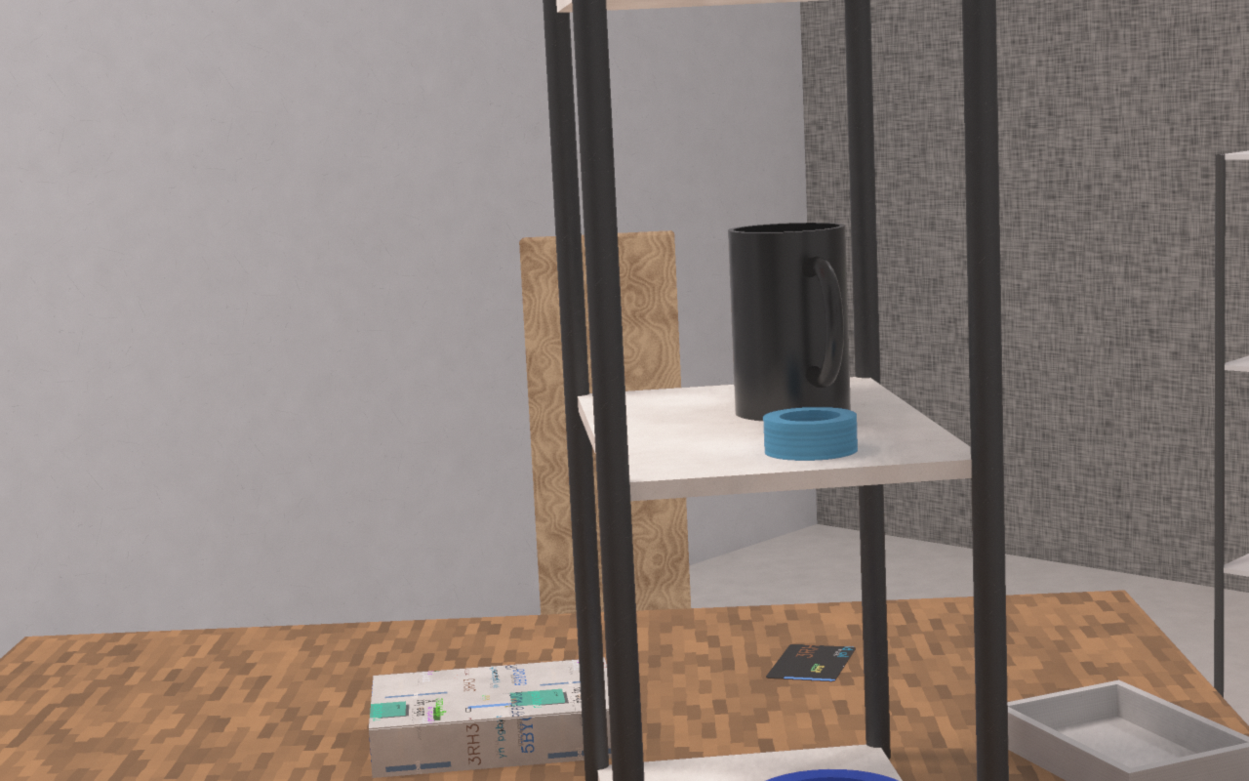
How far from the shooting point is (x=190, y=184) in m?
3.972

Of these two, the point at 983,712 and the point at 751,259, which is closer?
the point at 983,712

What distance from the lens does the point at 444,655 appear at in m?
1.537

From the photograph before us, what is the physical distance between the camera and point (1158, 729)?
1268 millimetres

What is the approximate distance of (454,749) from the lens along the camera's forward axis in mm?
1273

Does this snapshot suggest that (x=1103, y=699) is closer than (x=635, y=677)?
No

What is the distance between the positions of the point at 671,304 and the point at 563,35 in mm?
1796

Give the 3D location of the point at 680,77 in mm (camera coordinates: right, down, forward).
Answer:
(150, -838, 5046)

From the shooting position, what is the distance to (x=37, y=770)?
1316mm

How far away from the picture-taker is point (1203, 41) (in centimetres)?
456.4

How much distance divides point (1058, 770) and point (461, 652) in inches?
20.85

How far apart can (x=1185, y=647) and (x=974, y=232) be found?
3606 millimetres

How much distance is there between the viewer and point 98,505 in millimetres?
3871

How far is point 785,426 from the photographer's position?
0.966m

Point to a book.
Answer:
[477, 719]

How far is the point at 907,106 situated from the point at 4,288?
2561 mm

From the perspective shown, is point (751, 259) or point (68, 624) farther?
point (68, 624)

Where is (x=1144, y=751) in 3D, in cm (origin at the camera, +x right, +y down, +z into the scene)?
(34.2, 23.8, 124.1)
